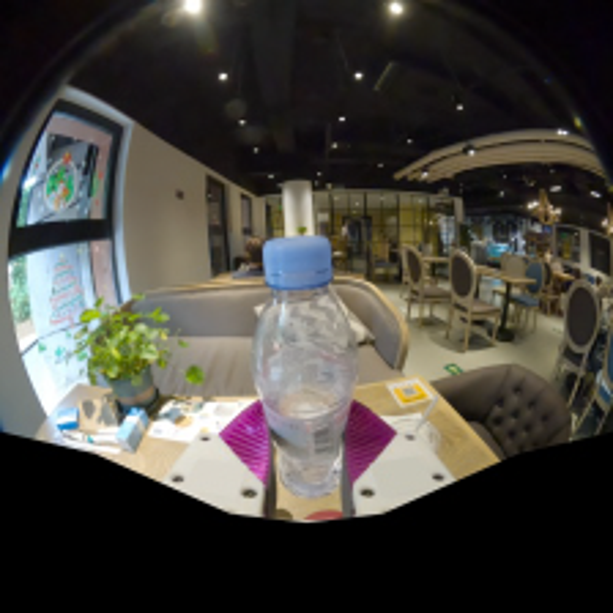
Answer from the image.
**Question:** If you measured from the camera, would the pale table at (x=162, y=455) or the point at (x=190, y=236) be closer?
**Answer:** The pale table at (x=162, y=455)

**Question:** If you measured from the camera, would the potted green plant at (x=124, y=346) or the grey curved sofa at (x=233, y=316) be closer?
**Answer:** The potted green plant

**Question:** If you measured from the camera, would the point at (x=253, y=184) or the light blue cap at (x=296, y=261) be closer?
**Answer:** The light blue cap at (x=296, y=261)

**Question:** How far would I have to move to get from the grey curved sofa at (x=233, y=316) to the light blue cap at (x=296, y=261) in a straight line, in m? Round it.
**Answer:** Around 1.46 m

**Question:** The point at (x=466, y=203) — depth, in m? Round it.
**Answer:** Around 5.50 m

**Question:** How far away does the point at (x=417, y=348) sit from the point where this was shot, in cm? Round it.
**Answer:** Around 229 cm

